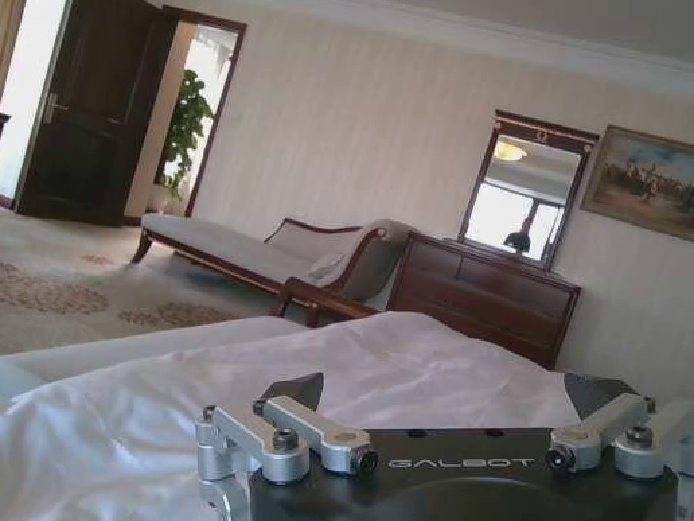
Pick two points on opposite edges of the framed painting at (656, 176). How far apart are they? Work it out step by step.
Physical span ≈ 58.8 cm
Endpoints: (642, 227), (668, 140)
Span in the image = √((668 − 642)² + (227 − 140)²) = 91 px
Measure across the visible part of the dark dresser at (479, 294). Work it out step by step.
Physical span ≈ 110.6 cm
Endpoints: (401, 265), (566, 327)
Span in the image = √((566 − 401)² + (327 − 265)²) = 176 px
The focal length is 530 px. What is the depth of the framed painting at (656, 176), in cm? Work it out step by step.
Distance from the camera = focal length × physical span / span in the image = 530 × 58.8 / 91 = 342.5 cm
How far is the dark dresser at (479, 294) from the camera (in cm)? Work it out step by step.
Distance from the camera = focal length × physical span / span in the image = 530 × 110.6 / 176 = 333.1 cm
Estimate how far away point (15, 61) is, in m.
4.092
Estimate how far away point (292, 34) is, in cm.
426.7
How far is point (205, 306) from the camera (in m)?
3.300
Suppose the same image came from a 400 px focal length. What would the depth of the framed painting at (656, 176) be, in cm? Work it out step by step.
Distance from the camera = focal length × physical span / span in the image = 400 × 58.8 / 91 = 258.5 cm
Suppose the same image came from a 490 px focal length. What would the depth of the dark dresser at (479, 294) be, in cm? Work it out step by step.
Distance from the camera = focal length × physical span / span in the image = 490 × 110.6 / 176 = 307.9 cm
